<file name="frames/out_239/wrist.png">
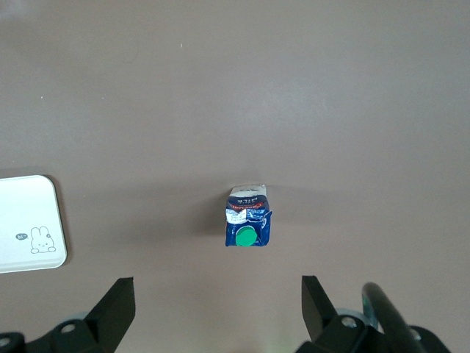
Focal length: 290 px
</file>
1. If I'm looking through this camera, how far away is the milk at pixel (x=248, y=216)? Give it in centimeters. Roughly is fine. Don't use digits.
forty-four centimetres
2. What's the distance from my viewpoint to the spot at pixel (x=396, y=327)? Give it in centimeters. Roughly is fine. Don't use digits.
seventeen centimetres
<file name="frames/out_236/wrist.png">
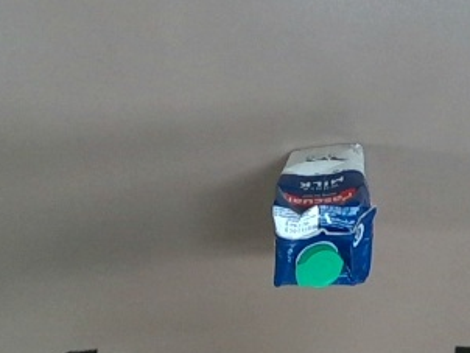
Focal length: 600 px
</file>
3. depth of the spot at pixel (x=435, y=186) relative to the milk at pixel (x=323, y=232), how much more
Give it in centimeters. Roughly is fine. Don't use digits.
eighteen centimetres
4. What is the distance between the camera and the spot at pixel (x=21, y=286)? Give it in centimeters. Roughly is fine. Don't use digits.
sixty-nine centimetres
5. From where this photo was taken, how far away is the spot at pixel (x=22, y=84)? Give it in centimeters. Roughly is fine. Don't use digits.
sixty-three centimetres
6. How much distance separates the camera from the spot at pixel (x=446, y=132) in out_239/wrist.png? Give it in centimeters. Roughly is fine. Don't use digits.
sixty-one centimetres
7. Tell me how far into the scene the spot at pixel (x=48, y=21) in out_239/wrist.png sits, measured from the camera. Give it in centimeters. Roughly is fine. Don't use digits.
fifty-nine centimetres
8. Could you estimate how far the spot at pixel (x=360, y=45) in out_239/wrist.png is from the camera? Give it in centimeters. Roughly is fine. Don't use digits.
fifty-nine centimetres
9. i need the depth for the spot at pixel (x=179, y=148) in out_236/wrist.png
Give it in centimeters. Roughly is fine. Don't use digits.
sixty-three centimetres
